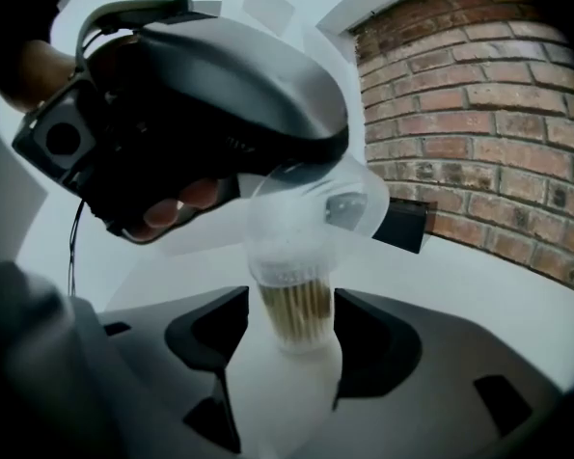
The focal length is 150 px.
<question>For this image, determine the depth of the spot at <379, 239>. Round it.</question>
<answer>11 in</answer>
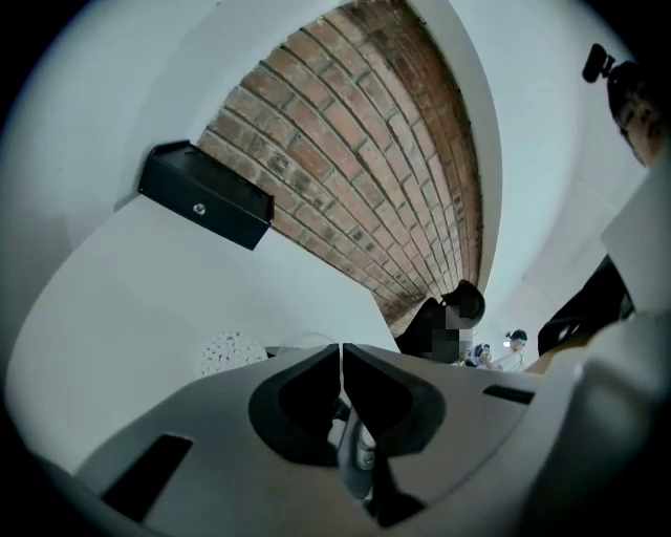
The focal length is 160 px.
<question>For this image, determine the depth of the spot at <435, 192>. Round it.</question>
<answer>20 in</answer>
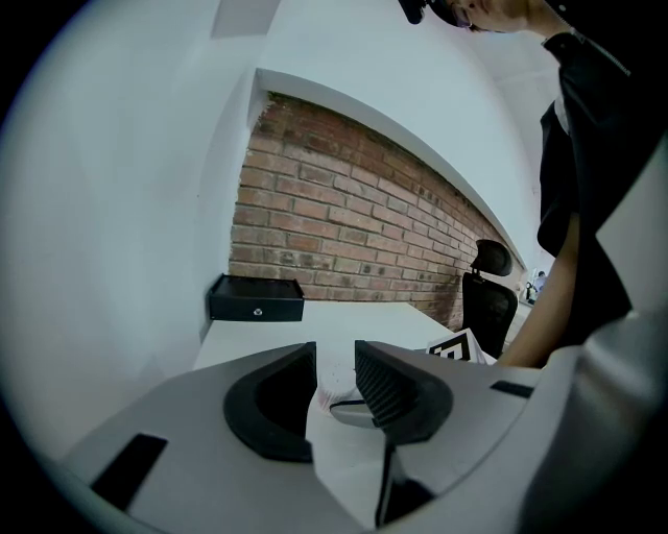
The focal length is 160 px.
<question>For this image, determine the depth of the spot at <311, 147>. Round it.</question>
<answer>18 in</answer>
